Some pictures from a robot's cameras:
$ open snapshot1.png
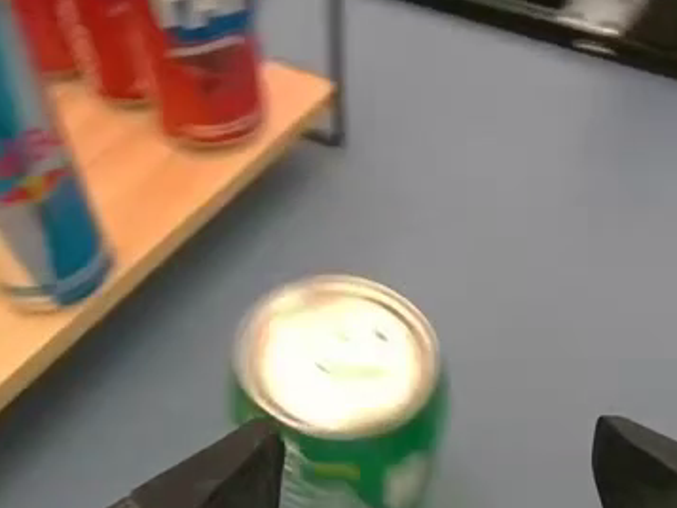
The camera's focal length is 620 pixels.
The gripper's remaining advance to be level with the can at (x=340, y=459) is 0.048m.
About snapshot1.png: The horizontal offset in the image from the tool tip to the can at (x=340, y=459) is 0.021m left.
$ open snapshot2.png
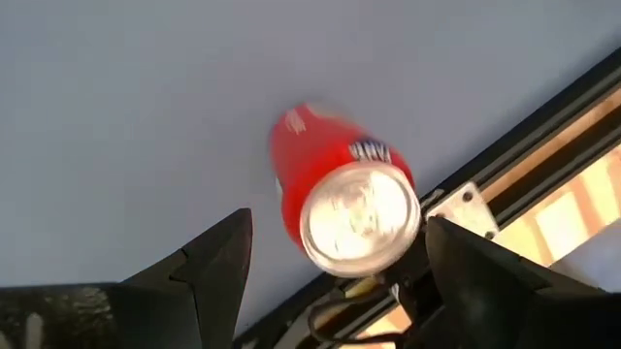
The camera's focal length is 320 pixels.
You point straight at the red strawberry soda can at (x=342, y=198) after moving 0.000m left and 0.006m up.
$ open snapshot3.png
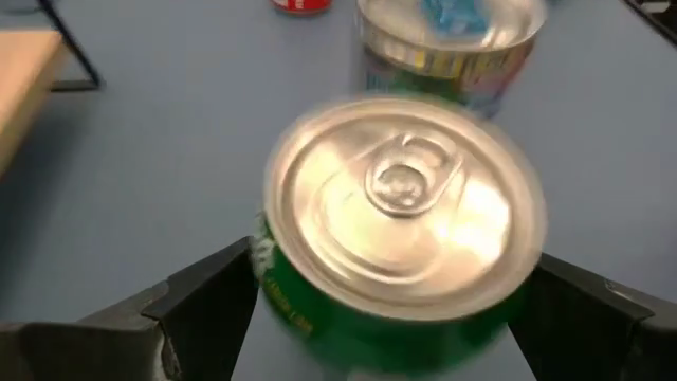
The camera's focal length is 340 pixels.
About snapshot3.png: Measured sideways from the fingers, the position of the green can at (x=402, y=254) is 0.002m right.
